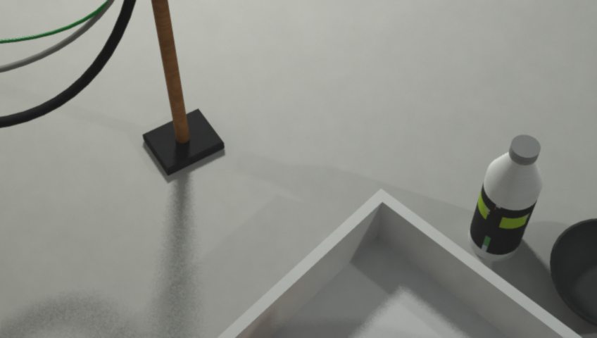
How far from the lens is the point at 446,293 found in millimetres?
985

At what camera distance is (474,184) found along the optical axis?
107.9 cm

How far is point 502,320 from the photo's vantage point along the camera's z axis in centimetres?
94.1

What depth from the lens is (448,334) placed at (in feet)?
3.132

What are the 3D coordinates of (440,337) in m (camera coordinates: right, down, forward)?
(0.156, 0.186, 0.953)

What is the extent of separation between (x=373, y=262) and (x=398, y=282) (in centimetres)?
3.8

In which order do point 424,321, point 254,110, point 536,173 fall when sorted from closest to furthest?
point 536,173, point 424,321, point 254,110

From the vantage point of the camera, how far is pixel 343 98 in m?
1.162

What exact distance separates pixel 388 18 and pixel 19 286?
24.79 inches

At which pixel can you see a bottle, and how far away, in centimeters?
[507, 201], 91.6 centimeters

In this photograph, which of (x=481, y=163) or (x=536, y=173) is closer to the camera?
(x=536, y=173)

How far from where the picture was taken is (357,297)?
98.2 centimetres

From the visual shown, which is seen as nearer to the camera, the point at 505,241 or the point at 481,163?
the point at 505,241

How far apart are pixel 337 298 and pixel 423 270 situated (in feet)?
0.349

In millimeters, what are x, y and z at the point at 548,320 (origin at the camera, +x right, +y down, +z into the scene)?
(256, 155, 886)

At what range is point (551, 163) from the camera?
1.099m

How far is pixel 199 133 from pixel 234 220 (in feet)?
0.436

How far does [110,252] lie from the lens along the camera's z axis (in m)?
1.020
